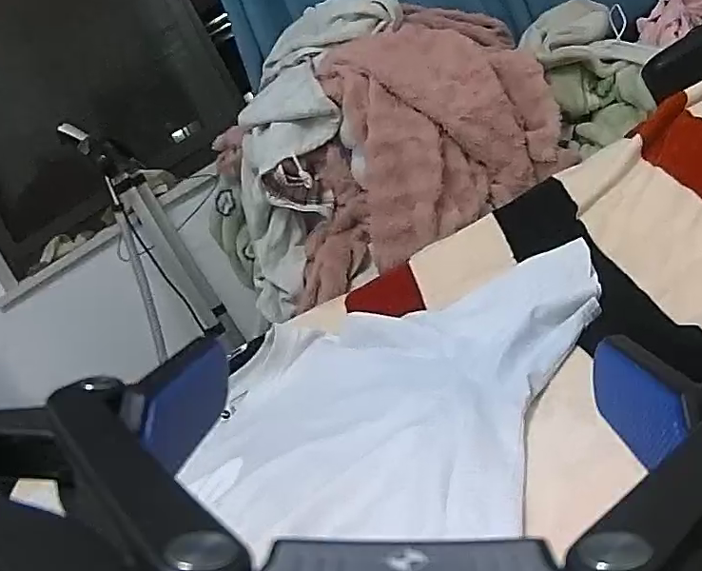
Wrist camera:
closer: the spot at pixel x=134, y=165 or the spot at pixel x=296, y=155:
the spot at pixel x=296, y=155
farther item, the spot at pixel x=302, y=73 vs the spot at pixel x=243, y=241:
the spot at pixel x=243, y=241
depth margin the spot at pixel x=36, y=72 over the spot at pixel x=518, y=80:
2 feet
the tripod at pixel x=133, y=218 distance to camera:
5 feet
